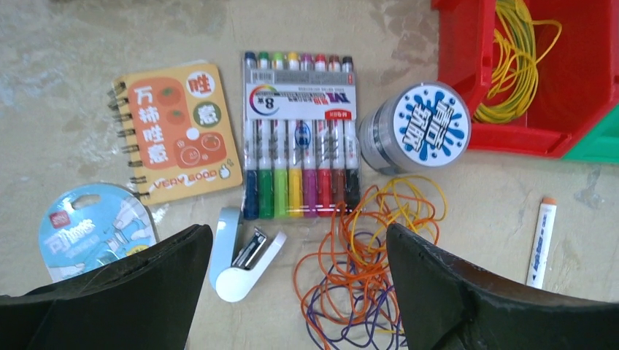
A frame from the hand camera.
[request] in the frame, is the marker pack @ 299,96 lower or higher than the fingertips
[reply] Higher
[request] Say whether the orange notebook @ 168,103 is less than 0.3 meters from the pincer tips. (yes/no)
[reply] Yes
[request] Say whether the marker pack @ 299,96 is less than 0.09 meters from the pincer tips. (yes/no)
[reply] No
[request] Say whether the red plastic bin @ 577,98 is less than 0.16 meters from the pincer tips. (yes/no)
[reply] No
